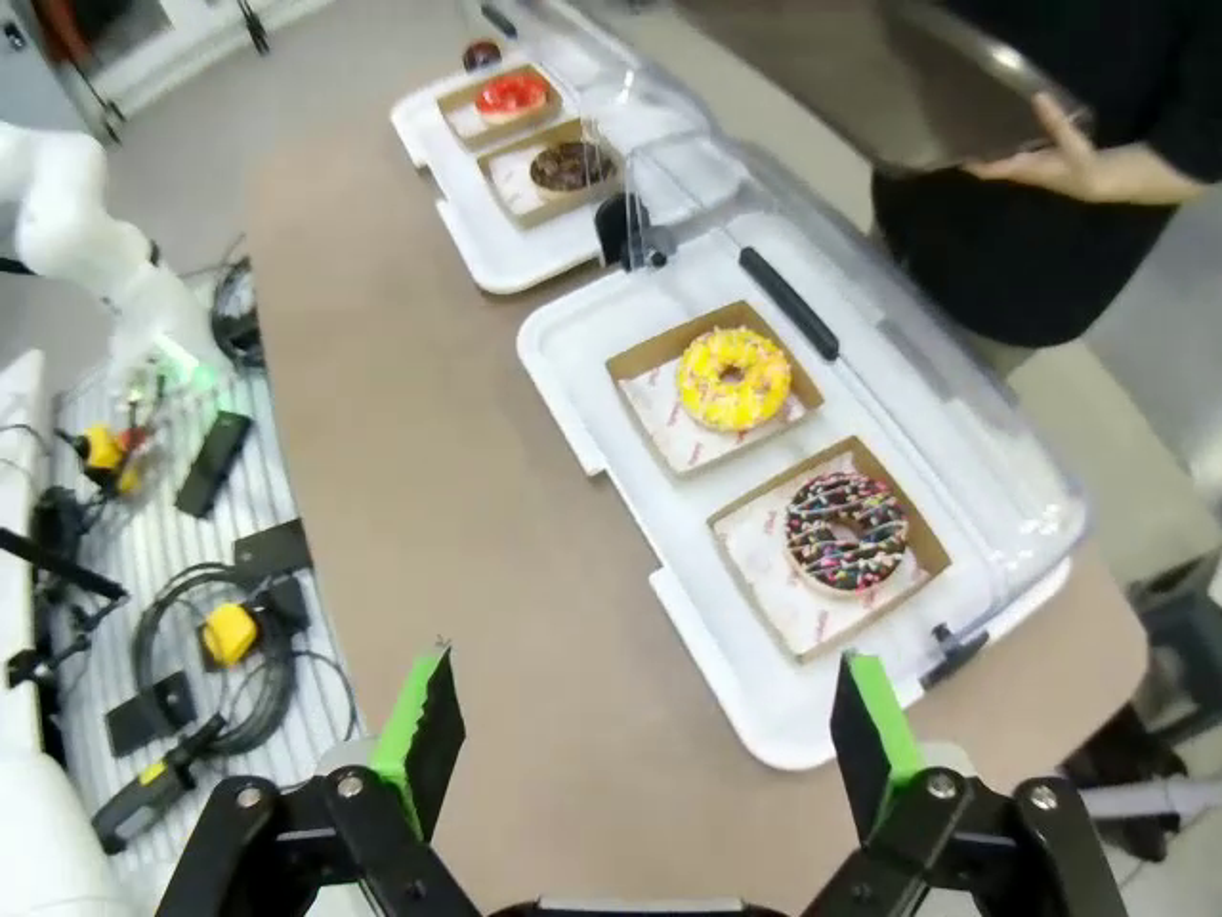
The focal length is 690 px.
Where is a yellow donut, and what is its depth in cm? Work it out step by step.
Pixel: (732, 381)
Edges: (676, 379), (789, 379)
Size in the image = 789 - 676 = 113 px
True size ≈ 9.4 cm
Distance from the camera = focal length × true size / size in the image = 690 × 9.4 / 113 = 57.4 cm
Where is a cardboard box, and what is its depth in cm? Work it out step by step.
Pixel: (808, 621)
Edges: (780, 474), (876, 620)
Size in the image = √((876 - 780)² + (620 - 474)²) = 175 px
True size ≈ 13.2 cm
Distance from the camera = focal length × true size / size in the image = 690 × 13.2 / 175 = 52.0 cm
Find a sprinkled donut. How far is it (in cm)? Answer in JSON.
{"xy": [860, 505], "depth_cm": 48.8}
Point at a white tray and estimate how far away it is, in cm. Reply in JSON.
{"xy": [774, 698], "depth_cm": 46.8}
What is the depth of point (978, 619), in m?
0.346
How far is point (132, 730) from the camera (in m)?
0.650
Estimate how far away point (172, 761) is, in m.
0.600
